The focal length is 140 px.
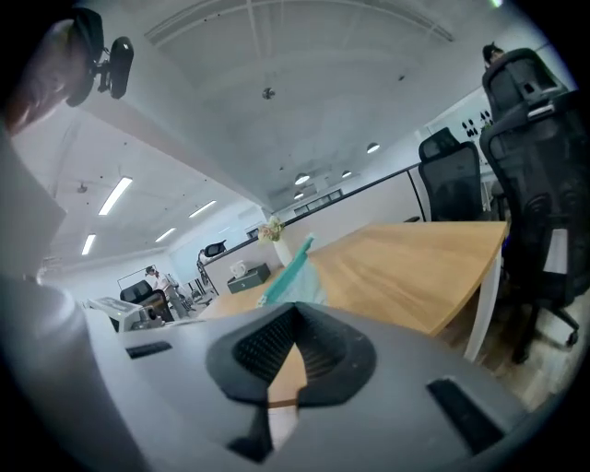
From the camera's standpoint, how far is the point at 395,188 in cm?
91.3

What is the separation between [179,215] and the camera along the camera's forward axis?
4622 millimetres

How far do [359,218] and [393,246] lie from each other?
506 mm

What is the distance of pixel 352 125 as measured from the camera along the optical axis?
160.63 inches

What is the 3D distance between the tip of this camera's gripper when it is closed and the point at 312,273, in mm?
166

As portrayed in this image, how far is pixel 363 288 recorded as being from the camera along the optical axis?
323 millimetres

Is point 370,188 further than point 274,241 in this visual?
Yes

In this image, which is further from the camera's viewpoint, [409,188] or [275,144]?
[275,144]

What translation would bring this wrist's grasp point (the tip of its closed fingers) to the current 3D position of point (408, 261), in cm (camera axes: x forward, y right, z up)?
(21.0, 32.0, -2.5)

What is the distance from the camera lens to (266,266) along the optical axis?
865 millimetres

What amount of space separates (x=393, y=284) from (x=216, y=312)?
29.97 inches

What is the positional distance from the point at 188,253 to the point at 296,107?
6.252 metres

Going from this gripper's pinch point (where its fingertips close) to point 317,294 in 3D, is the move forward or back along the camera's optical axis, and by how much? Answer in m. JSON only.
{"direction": "forward", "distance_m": 0.150}

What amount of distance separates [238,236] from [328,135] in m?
5.029

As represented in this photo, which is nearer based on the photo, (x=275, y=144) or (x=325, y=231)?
(x=325, y=231)

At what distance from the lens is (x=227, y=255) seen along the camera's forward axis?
0.910 meters

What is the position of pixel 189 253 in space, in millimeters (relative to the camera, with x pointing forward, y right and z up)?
(4849, -4311, -852)

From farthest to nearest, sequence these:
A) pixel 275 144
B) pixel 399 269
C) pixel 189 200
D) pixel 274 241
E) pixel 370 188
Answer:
pixel 189 200, pixel 275 144, pixel 370 188, pixel 274 241, pixel 399 269

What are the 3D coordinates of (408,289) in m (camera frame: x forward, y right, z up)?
(0.232, 0.239, -0.118)

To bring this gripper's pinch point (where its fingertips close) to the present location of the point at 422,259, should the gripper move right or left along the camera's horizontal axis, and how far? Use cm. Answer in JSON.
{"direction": "right", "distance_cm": 34.2}

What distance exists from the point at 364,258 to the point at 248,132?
12.446ft

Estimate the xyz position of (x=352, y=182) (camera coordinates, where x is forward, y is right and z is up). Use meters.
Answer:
(7.155, 3.205, 2.848)

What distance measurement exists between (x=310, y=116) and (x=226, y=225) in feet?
15.093

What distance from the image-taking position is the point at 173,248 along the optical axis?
15.670 feet

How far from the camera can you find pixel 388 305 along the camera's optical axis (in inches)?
8.88

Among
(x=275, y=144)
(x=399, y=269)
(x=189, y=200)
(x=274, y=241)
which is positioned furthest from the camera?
(x=189, y=200)

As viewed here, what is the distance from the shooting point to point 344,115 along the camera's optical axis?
11.338 feet
